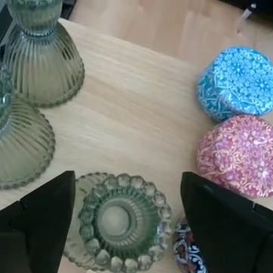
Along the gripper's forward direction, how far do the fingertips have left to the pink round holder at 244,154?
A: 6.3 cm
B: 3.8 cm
A
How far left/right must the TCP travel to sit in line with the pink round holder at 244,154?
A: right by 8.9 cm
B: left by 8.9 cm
A
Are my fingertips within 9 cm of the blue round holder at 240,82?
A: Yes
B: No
B
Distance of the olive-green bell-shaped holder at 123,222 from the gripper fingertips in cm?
1.7 cm
